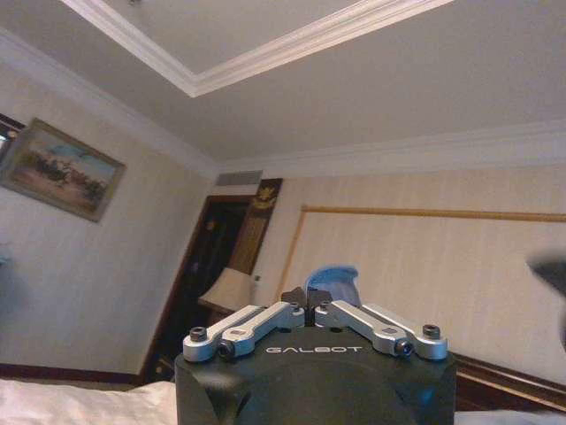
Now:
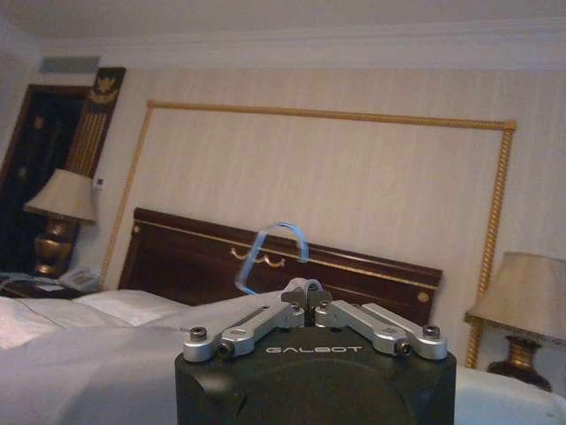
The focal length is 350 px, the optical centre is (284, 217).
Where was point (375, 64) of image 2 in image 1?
[544, 158]
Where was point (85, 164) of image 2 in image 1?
[245, 262]
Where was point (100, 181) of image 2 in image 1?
[257, 277]
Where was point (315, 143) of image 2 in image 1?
[477, 245]
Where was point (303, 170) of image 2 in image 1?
[466, 274]
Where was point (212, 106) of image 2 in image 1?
[362, 209]
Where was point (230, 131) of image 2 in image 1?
[381, 232]
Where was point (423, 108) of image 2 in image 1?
out of view
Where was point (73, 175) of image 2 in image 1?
[236, 272]
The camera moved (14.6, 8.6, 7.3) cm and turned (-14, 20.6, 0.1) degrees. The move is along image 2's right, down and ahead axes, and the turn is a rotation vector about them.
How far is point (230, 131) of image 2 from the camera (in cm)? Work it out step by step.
Match in image 1: (381, 232)
Lens distortion: small
Corrected for the turn = (381, 232) rotated by (14, -20.6, -0.1) degrees = (253, 145)
Disparity in x = 253 - 230 = 23 px
Pixels from centre = 253 - 284 = -31 px
Depth = (focal length · move right - pixels from centre · move ahead) / disparity = (350 · 14.6 - (-31) · 7.3) / 23 = (5110 - (-226.3)) / 23 = 5336.3 / 23 = 232.0 cm
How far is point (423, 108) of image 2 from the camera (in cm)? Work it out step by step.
Match in image 1: out of view, so can't triangulate
Depth by eye ≈ 191.4 cm
